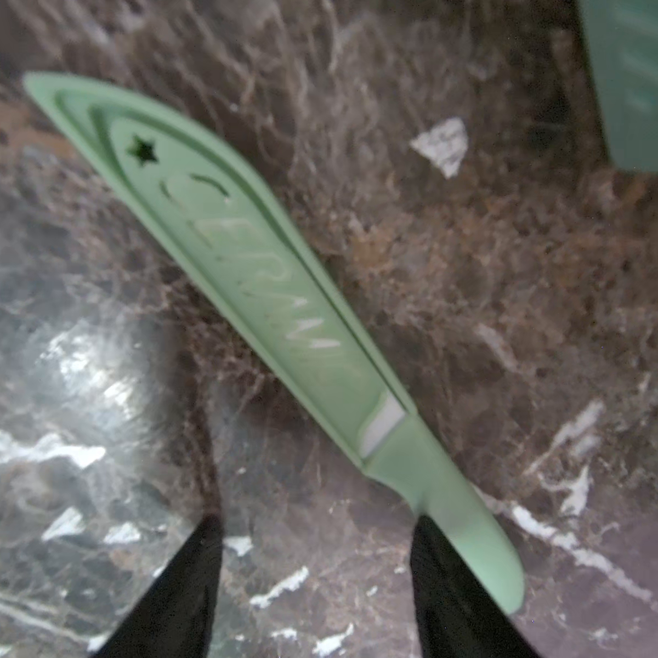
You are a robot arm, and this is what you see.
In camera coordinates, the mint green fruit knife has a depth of 61 millimeters.
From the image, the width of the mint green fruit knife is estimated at 20 millimeters.
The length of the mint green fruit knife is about 163 millimeters.
